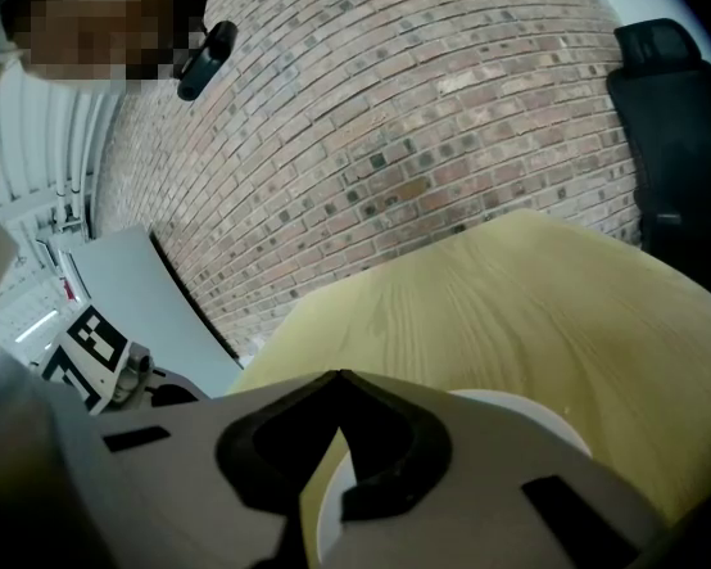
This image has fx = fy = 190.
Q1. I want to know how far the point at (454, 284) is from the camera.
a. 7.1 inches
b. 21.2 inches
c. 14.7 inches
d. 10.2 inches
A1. d.

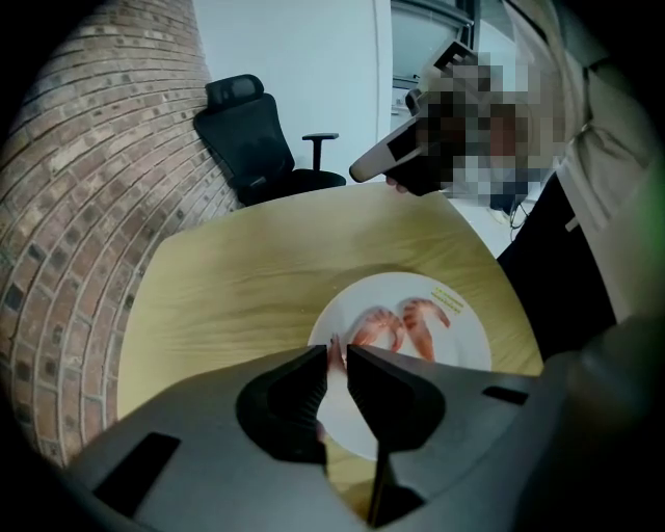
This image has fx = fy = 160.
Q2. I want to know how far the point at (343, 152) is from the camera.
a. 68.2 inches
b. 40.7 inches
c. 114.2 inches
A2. b.

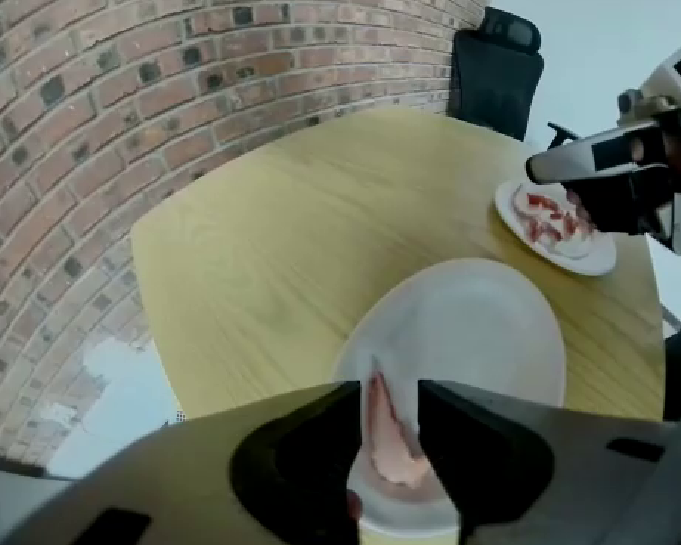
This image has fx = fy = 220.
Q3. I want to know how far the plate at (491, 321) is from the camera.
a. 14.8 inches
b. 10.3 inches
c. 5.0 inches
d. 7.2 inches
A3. c.

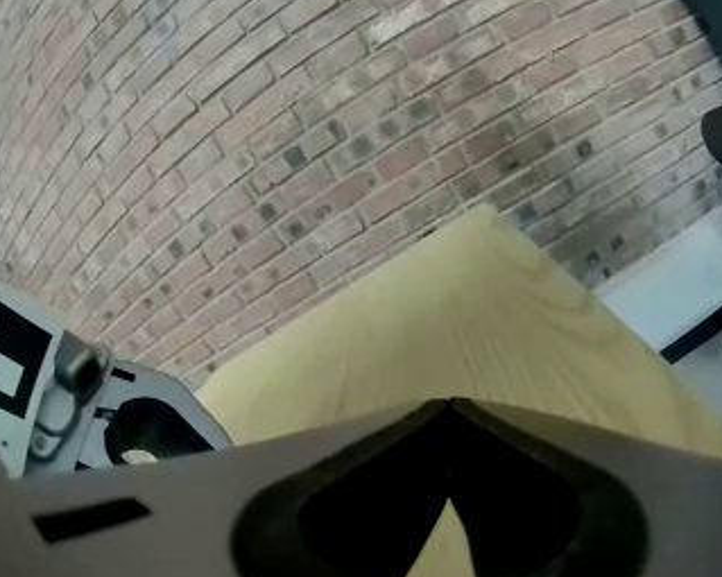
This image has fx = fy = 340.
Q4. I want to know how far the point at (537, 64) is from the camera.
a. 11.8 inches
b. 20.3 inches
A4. b.

